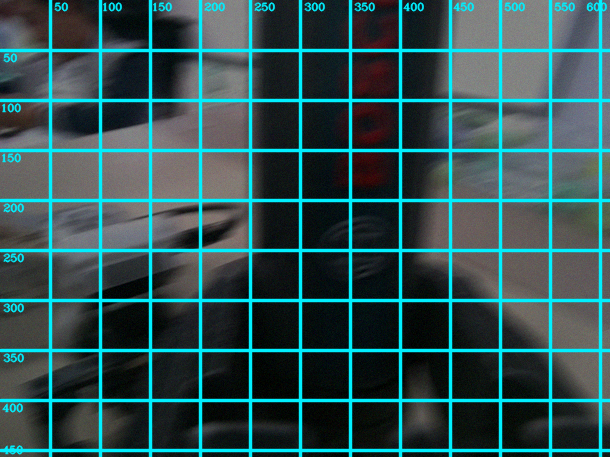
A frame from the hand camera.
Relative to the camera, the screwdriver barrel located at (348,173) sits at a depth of 6.4 centimetres.
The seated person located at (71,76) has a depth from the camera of 117.1 centimetres.
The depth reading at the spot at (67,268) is 15.3 centimetres.
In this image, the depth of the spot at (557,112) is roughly 73.3 centimetres.
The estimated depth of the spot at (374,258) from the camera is 6.8 centimetres.
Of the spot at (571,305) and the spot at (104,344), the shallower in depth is the spot at (104,344).
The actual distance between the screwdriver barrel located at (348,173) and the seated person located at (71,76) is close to 141.7 centimetres.
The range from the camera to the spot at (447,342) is 7.0 centimetres.
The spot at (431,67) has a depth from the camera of 6.4 centimetres.
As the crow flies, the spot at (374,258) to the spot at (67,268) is 14.1 centimetres.
